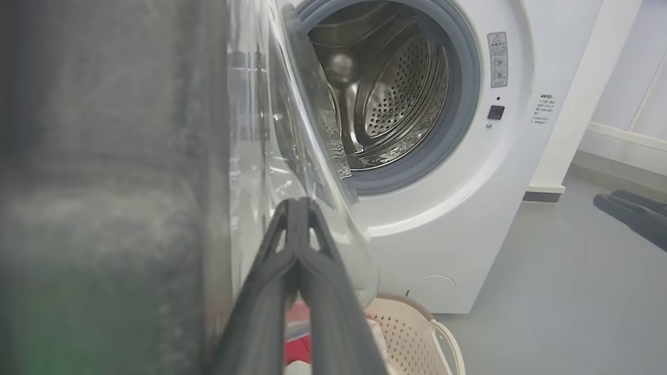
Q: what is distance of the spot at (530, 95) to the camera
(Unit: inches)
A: around 20.2in
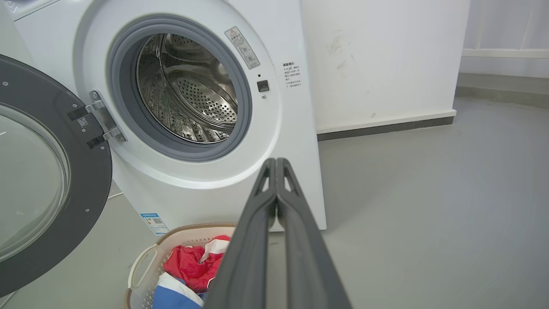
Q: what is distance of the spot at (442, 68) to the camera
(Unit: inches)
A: around 36.0in
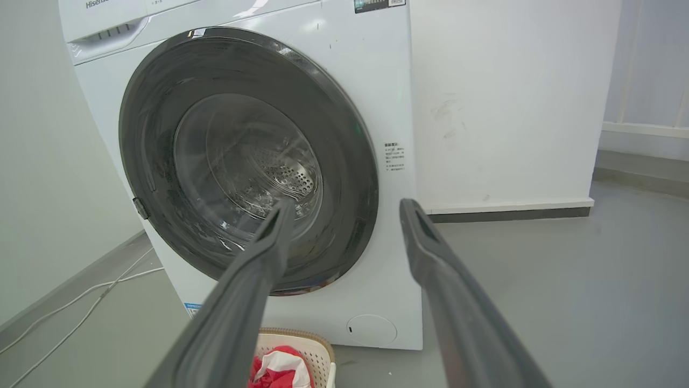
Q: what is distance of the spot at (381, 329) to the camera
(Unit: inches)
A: around 23.4in
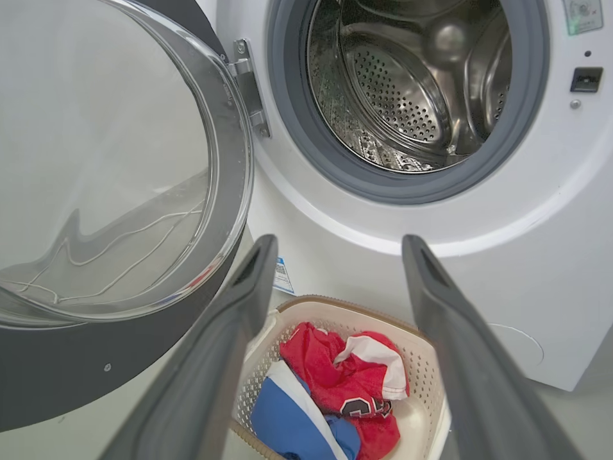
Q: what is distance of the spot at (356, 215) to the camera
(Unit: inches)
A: around 20.0in
